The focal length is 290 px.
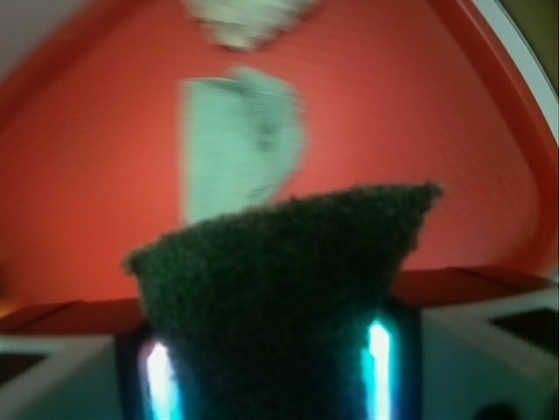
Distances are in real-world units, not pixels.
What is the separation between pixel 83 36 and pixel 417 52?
215mm

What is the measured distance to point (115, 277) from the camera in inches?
7.75

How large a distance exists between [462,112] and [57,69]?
268mm

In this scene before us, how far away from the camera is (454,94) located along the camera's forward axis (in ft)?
0.562

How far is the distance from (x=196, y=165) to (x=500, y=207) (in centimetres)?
19.6

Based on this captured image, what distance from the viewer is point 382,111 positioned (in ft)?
0.574

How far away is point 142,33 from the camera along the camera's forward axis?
0.179 m

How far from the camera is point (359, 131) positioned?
0.177 m

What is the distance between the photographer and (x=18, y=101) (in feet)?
0.612

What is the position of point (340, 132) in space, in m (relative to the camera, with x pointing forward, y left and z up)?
(0.178, -0.046, 0.051)

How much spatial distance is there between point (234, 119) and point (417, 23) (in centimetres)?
12.9

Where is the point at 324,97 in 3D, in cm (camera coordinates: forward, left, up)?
(17.6, -3.6, 7.2)

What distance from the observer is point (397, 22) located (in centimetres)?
16.9

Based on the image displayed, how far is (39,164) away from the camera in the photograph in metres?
0.193

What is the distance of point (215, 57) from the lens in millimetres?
178

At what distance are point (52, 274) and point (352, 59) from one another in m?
0.252

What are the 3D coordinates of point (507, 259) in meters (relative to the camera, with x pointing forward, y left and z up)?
(0.178, -0.159, -0.030)

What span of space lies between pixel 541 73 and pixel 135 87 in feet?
0.887
